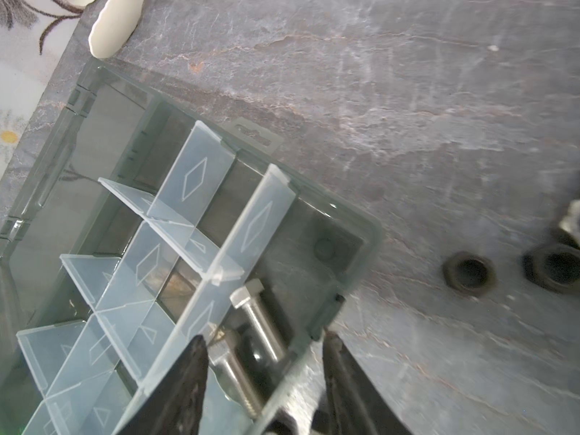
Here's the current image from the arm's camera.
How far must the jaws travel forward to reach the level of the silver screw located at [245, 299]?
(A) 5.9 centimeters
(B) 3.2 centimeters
A
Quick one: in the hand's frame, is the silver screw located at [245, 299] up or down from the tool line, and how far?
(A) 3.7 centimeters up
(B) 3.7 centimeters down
B
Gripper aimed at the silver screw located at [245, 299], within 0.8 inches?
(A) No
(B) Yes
A
